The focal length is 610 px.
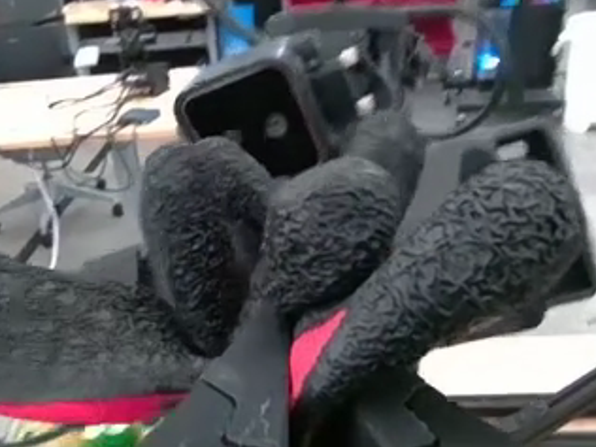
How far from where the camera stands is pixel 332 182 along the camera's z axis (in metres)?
0.103

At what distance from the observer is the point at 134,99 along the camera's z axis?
2035 millimetres

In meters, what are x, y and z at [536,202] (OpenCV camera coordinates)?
(0.030, -0.003, 0.081)

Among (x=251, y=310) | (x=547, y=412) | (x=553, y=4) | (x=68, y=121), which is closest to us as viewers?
(x=251, y=310)

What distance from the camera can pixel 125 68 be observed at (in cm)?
218.9

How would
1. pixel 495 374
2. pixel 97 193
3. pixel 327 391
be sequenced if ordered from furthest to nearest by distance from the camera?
pixel 97 193, pixel 495 374, pixel 327 391

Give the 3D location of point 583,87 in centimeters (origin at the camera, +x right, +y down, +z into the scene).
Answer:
(158.9, -76.0, 358.4)

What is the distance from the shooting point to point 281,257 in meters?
0.100

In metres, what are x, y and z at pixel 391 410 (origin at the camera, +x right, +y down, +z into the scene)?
(0.010, 0.021, 0.069)

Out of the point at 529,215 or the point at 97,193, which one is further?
the point at 97,193

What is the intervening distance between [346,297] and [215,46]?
3719mm

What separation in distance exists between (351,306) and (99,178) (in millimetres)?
3331

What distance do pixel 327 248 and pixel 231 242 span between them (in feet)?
0.087

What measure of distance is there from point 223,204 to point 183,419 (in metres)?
0.059

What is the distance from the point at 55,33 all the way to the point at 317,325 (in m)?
3.163

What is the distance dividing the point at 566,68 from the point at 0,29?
10.081 feet

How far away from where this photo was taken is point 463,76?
4236mm

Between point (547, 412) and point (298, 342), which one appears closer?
point (298, 342)

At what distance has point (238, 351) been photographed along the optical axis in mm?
85

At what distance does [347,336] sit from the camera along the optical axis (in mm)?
83

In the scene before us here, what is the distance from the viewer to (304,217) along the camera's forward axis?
0.326 ft

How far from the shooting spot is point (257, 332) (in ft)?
0.302
